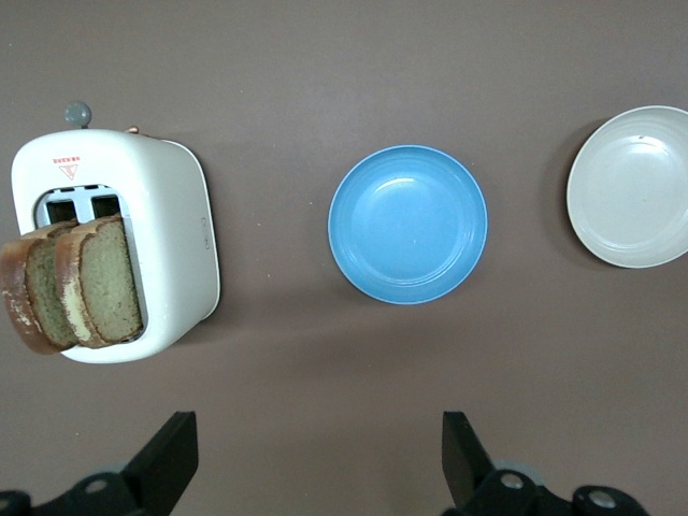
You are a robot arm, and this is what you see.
**Question:** Is the blue plate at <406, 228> higher or lower than the gripper's aim point in the wrist camera, and by what distance? [inches]
**Answer:** 2.9 inches up.

**Question:** What about the slice at <94, 276>, within 6 inches of the jaw tips?
**Answer:** No.

**Question:** Moving forward 20 inches along where it's aimed, does the hand stay short of the blue plate?
**Answer:** No.

**Question:** Side of the toaster with respect to the end effector: left or right?
**Answer:** Left.

**Question:** The blue plate sideways from the fingers: how far? [inches]
**Answer:** 3.4 inches to the right.

**Question:** Tell me whether the toaster is above or below the gripper axis in the wrist view, and how far. [inches]
**Answer:** 4.8 inches up.

